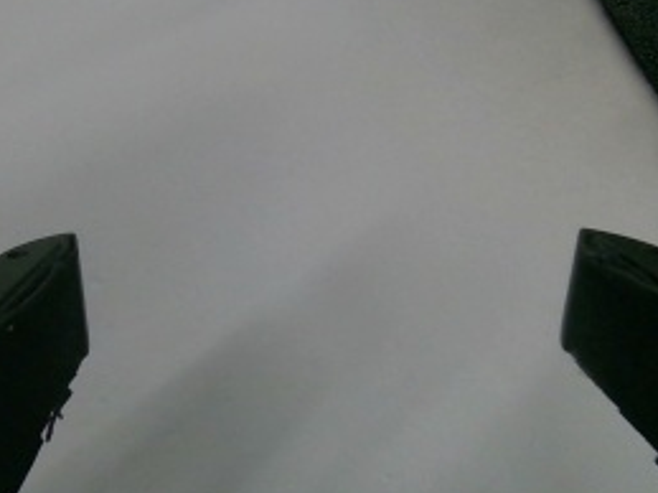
Identify the one closer to the camera: the spot at pixel <72, 186> or the spot at pixel <374, 468>.
Should be the spot at pixel <374, 468>.

Can you tell how far the spot at pixel <252, 433> is from the camera? [centimetres]
It's 13.6 cm away.

Is the camera closer to the spot at pixel <374, 344> than to the spot at pixel <458, 171>? (yes/no)
yes

